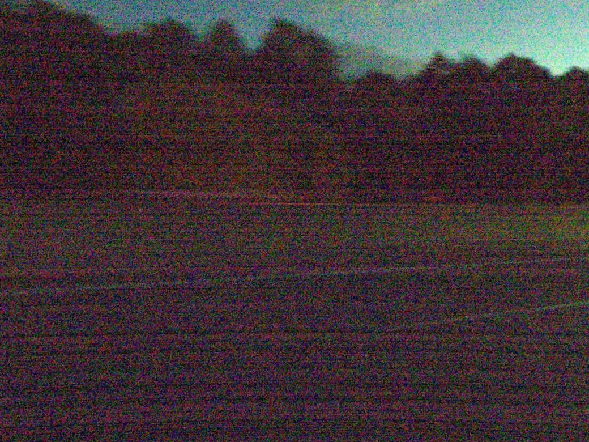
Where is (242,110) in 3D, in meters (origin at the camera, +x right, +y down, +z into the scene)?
(-3.51, -7.28, 38.31)

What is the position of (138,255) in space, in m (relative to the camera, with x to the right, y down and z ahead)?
(-2.65, 0.55, 9.70)

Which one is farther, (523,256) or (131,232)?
(523,256)

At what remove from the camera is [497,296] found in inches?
323

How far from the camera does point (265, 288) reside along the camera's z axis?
8.44 meters

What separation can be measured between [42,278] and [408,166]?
63.9 m

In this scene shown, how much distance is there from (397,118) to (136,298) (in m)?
59.7

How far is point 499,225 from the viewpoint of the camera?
1391 cm

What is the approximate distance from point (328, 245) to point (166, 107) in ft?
83.0

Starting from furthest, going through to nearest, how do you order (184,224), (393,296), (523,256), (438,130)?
(438,130)
(523,256)
(184,224)
(393,296)

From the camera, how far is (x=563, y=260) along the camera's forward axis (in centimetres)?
1310

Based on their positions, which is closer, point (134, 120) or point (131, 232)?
point (131, 232)

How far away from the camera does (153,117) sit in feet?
106

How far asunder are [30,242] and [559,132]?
77906mm

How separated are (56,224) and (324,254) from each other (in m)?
4.99

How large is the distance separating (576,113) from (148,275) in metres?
79.3

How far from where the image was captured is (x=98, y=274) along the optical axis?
367 inches

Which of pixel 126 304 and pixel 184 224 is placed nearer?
pixel 126 304

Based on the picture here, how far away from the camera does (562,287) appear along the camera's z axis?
30.3 feet

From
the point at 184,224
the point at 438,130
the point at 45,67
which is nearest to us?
the point at 184,224

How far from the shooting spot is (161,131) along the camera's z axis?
34251 millimetres

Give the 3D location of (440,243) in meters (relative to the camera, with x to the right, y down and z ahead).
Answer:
(3.45, 0.50, 12.98)

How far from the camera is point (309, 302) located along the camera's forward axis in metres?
7.55
